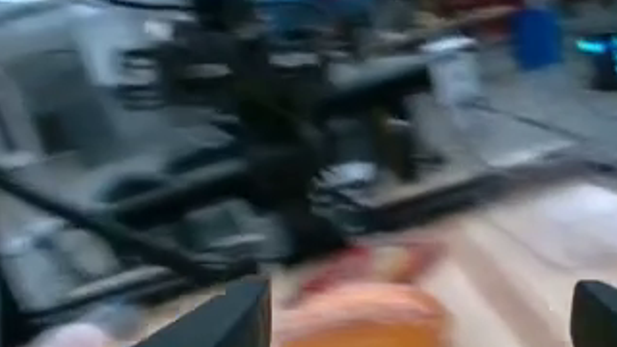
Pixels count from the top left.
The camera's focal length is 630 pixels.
Prompt: whether the roll at (365, 328) is farther from the viewer than the spot at pixel (199, 166)
Response: no

Prompt: closer one? the spot at pixel (53, 103) / the spot at pixel (592, 205)
Response: the spot at pixel (592, 205)

Prompt: At what distance from the camera does the spot at pixel (479, 226) appear?
Response: 27.1 inches

